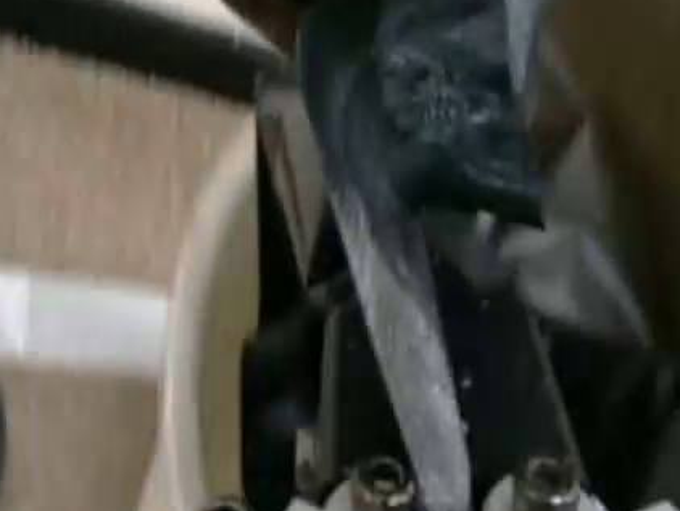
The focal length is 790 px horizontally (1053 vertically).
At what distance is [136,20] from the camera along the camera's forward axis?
1.895 ft

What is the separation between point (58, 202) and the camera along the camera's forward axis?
0.526m

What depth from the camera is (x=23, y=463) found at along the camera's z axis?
440mm

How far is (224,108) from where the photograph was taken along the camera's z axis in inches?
24.99

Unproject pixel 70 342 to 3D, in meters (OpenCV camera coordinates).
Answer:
(-0.166, 0.041, 0.485)

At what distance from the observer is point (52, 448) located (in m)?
0.452

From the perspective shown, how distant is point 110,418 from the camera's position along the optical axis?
476 mm

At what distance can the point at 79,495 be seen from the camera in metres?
0.447

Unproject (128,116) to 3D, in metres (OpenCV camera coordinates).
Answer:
(-0.156, -0.076, 0.585)

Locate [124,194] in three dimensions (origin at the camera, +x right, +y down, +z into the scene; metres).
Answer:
(-0.150, -0.032, 0.554)

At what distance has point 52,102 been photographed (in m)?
0.559

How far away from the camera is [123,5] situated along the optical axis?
0.572 m
